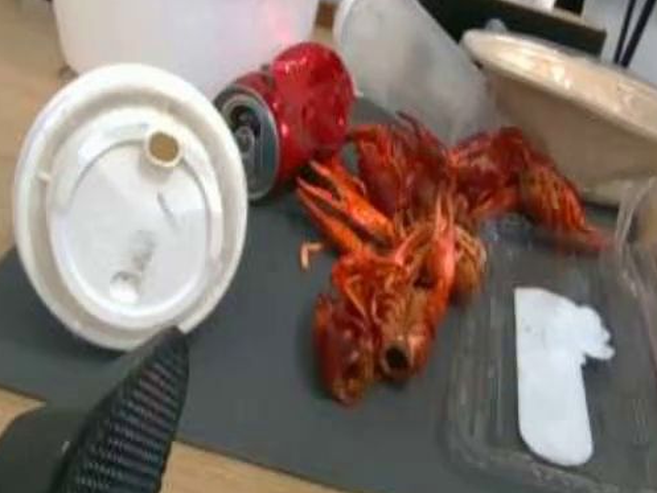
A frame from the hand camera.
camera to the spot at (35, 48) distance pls Roughly 0.511 meters
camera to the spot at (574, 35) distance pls Roughly 0.641 meters
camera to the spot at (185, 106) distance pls Roughly 0.250 meters
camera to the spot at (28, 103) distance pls Roughly 0.435 meters
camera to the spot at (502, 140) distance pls Roughly 0.474 meters
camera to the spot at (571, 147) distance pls Roughly 0.465 meters
